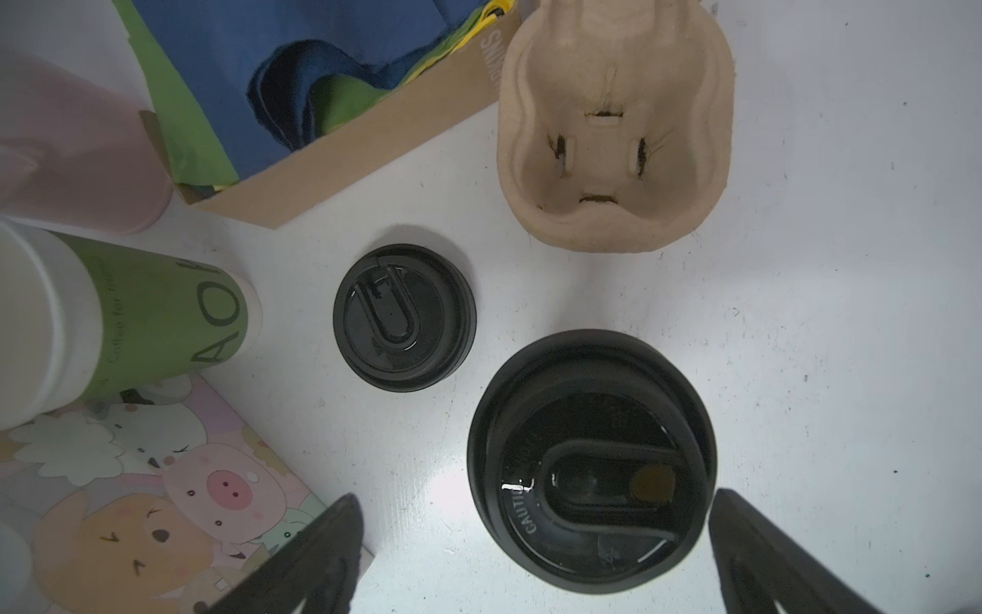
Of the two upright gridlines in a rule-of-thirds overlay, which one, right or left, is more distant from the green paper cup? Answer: Right
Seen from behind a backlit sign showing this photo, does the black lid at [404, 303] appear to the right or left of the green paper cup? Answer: Left
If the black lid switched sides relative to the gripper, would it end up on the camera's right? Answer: Yes
